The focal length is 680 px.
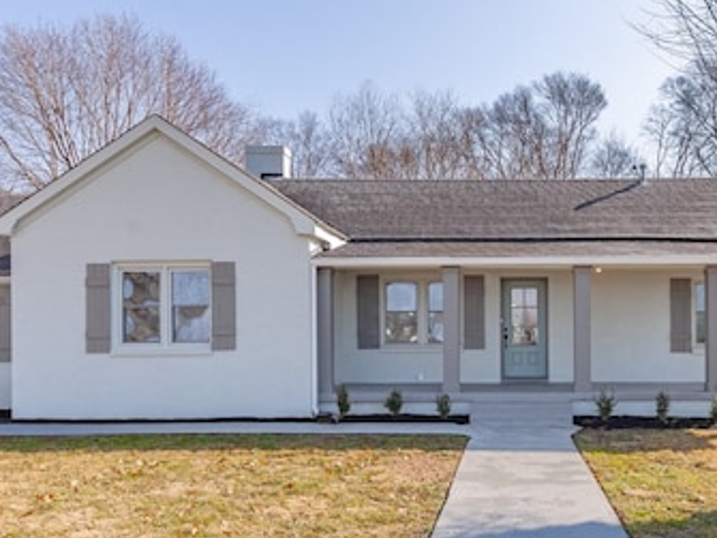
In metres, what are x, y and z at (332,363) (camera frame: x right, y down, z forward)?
(-0.43, 1.69, 12.05)

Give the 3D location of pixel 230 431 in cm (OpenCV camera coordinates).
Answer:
(-191, 247, 1031)

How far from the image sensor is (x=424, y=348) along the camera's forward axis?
13066mm

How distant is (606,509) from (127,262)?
8.52 metres

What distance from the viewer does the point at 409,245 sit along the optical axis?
13317mm

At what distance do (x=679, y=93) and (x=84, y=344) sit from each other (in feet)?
98.2

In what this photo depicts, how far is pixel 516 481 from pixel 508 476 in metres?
0.19

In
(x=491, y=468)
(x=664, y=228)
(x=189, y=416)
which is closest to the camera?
(x=491, y=468)

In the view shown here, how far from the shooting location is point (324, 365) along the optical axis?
1171cm

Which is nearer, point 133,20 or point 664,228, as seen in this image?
point 664,228

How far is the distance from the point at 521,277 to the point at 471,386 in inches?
93.5

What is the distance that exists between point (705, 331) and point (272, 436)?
8.59 metres

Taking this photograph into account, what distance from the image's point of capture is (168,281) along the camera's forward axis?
1156 cm

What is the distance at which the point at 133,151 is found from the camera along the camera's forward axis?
37.7 feet

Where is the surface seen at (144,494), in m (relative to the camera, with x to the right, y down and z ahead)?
(-2.10, 2.24, 6.81)

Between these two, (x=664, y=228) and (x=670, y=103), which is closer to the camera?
(x=664, y=228)

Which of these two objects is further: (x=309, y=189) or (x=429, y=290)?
(x=309, y=189)

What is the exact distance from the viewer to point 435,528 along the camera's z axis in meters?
5.37

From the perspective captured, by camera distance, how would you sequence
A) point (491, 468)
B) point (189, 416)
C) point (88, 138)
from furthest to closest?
point (88, 138) → point (189, 416) → point (491, 468)

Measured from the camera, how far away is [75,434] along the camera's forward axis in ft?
34.3

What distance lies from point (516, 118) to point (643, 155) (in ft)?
21.7

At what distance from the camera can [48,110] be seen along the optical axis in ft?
95.5

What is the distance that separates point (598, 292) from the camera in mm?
13060
